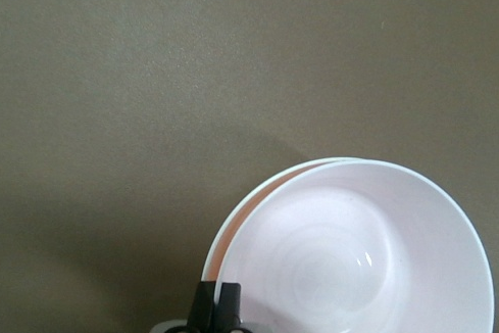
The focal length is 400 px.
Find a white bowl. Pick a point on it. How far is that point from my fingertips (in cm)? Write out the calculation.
Where the fingertips would meet: at (218, 306), depth: about 16.4 cm
White bowl: at (354, 254), depth: about 18.8 cm
Ahead = object depth - fingertip depth = 18.8 - 16.4 = 2.4 cm
Right of the fingertips: about 6.4 cm
Down from the fingertips: about -1.5 cm
Straight-line distance = sqrt(ahead^2 + right^2 + down^2) = sqrt(2.4^2 + 6.4^2 + (-1.5)^2) = 7.0 cm
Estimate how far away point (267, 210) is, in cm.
18.5
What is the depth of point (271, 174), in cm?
20.0
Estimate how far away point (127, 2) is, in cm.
18.9
